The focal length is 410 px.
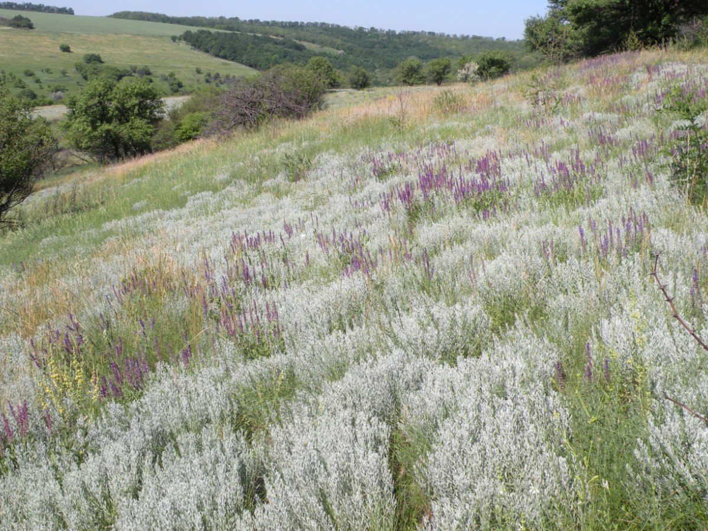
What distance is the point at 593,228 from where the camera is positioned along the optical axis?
9.60 ft

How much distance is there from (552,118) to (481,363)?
711 cm

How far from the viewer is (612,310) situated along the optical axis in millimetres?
2049

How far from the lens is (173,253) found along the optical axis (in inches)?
208

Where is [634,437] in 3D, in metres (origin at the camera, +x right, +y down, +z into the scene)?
(0.93, 0.57, 1.36)

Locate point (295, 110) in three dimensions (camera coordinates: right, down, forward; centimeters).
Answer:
(-284, -754, 2008)

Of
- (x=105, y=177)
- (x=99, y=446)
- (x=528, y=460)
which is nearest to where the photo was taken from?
(x=528, y=460)

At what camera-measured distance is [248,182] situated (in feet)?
32.1

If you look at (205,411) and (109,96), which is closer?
(205,411)

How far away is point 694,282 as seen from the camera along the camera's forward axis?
6.43ft

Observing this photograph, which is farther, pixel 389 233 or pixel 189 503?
pixel 389 233

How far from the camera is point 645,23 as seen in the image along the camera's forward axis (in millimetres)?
23749

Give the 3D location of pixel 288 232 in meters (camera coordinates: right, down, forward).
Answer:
(-0.83, -0.42, 5.23)

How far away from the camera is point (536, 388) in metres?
1.66

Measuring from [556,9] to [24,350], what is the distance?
178ft

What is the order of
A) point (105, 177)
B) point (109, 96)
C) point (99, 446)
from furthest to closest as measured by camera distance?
point (109, 96) → point (105, 177) → point (99, 446)

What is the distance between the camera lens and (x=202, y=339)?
2917 millimetres

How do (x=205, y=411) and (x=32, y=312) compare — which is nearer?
(x=205, y=411)

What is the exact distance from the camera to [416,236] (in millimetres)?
4150

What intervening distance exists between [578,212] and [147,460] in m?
3.46

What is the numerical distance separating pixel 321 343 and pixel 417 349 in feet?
1.87

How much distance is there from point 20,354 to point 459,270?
11.0 feet

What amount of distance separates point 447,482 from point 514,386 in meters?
0.50
